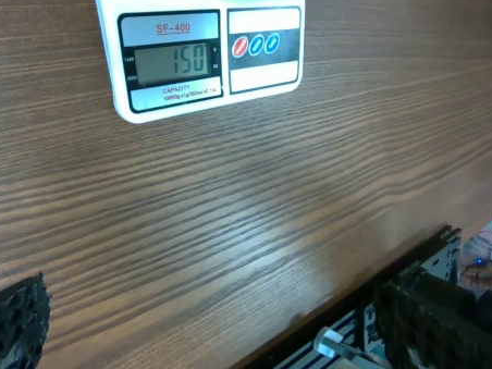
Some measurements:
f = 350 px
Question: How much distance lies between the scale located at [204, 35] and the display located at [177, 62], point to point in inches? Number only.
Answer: 1.0

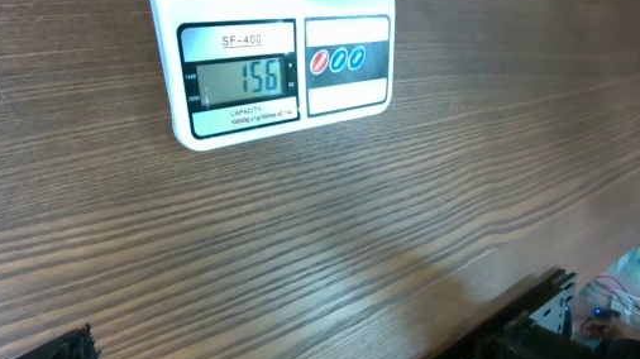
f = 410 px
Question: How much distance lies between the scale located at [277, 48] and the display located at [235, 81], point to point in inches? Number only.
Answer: 1.2

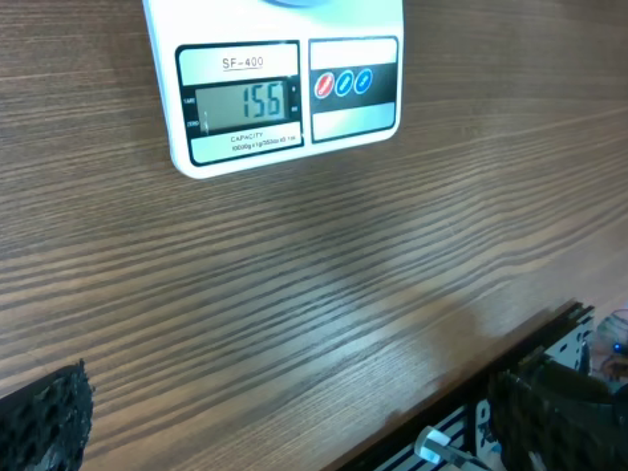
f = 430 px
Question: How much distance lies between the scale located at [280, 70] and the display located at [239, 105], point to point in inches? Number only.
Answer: 1.1

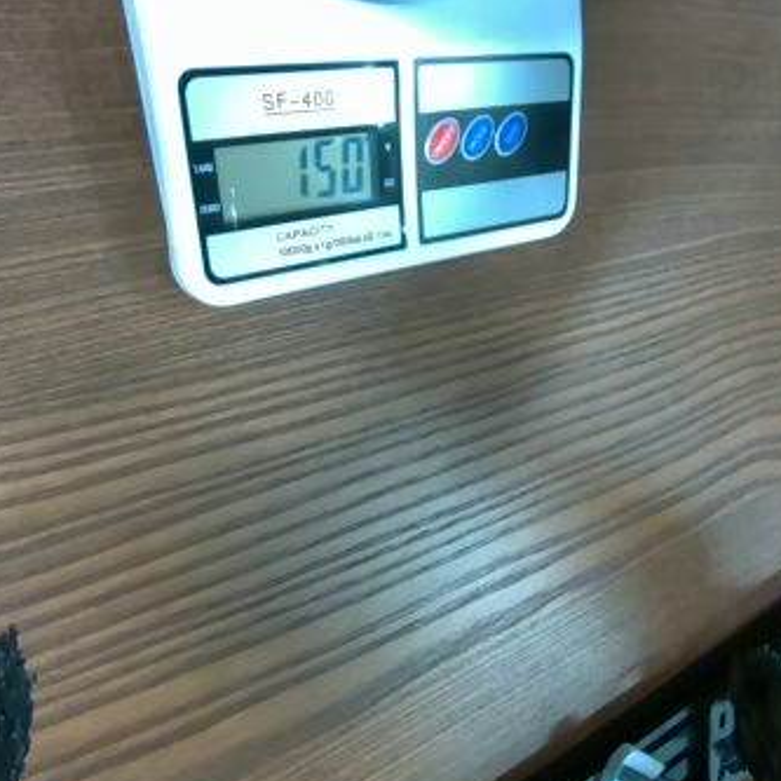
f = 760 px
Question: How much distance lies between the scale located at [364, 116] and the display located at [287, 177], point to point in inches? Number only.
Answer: 1.2

